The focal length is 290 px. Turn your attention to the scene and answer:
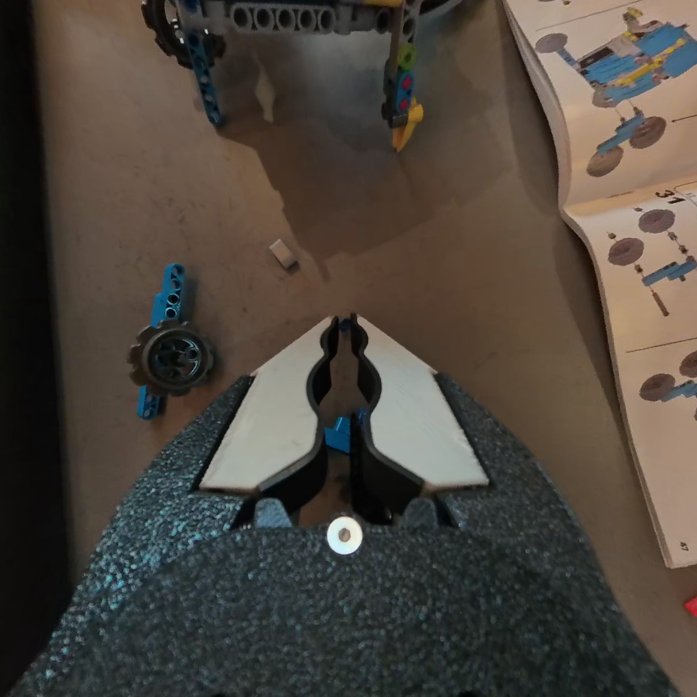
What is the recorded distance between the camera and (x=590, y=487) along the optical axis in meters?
0.15

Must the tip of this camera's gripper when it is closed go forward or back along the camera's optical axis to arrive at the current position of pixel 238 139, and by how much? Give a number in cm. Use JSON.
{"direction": "forward", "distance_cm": 2.3}

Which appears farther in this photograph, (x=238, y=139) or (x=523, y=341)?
(x=238, y=139)

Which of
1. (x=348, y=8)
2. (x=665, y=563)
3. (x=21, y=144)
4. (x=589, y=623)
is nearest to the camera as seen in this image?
(x=589, y=623)

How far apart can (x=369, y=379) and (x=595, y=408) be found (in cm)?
12.8

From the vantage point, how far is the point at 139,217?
0.18 meters

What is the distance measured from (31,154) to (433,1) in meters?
0.24

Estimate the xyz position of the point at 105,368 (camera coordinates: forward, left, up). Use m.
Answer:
(0.172, 0.143, -0.012)

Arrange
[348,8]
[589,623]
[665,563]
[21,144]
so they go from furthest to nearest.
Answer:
[21,144] > [665,563] > [348,8] > [589,623]

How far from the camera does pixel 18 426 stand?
0.16 m

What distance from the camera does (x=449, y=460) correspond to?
0.07m

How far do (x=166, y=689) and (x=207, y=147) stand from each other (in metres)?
0.22

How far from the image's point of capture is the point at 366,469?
0.252ft

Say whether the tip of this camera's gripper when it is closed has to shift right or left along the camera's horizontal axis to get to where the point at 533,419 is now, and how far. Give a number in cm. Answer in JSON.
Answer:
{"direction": "right", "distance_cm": 9.7}

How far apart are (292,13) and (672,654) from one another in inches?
12.71

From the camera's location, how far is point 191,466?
0.07 metres

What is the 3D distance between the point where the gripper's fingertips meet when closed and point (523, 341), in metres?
0.09

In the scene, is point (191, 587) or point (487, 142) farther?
point (487, 142)

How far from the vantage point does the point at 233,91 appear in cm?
17.7

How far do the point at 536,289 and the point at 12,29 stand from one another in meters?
0.35

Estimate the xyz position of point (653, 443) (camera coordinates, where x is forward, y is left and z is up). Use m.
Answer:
(0.143, -0.149, -0.046)

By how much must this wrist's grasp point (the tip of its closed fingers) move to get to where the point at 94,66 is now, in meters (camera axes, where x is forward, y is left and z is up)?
(0.033, 0.160, 0.164)

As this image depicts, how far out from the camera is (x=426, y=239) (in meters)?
0.16

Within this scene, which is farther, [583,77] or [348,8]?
[583,77]

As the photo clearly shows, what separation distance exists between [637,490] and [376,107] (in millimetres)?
247

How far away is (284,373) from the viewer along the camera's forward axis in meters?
0.10

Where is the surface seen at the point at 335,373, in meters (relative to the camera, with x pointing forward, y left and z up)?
(0.162, 0.007, -0.014)
